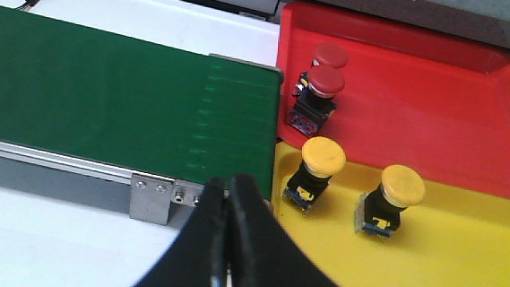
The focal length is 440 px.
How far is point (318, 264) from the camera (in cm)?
38.8
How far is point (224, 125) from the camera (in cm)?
38.7
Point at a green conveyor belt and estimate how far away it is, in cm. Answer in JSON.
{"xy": [30, 81], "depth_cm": 38.1}
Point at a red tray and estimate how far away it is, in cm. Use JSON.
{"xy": [427, 99], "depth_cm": 56.0}
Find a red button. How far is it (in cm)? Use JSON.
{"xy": [330, 54], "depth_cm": 46.6}
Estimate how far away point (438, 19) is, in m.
0.56
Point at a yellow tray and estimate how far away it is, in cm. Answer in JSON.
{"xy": [447, 263], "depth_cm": 40.7}
